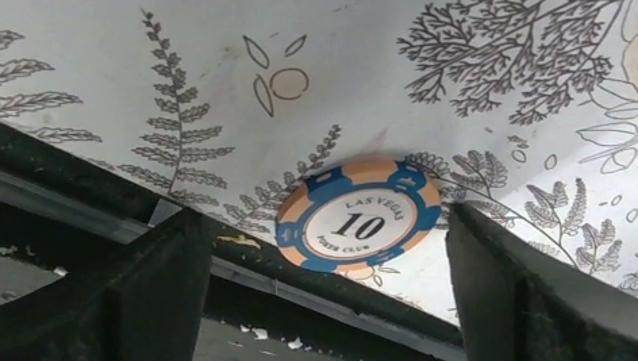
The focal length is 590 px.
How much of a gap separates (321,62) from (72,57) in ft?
0.135

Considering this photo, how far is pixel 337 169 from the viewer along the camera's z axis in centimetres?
12.7

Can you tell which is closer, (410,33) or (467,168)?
(410,33)

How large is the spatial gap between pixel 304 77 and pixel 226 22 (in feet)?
0.061

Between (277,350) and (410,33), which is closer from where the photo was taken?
(410,33)

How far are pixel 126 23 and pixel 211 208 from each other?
50 millimetres

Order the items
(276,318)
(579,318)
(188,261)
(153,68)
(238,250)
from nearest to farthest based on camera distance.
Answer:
(579,318) < (153,68) < (188,261) < (238,250) < (276,318)

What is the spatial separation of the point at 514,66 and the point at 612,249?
0.325ft

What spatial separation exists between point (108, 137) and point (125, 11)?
28mm

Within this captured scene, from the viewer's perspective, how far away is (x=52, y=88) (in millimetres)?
97

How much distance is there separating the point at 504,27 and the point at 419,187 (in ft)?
0.144

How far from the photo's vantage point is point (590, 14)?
10.6cm

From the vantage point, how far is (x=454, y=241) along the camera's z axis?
0.140 meters

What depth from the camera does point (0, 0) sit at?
0.084 m

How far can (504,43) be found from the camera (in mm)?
108

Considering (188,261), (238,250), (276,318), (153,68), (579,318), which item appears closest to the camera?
(579,318)

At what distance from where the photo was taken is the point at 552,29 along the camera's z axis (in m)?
0.108

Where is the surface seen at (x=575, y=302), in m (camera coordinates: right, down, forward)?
(0.036, 0.017, 0.083)

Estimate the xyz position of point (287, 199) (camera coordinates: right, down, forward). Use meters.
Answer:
(-0.007, 0.004, 0.132)

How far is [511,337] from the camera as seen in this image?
0.098 metres

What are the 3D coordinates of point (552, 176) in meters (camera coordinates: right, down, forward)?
(0.058, -0.001, 0.145)

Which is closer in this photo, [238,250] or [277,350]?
[238,250]

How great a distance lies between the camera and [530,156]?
0.450 ft
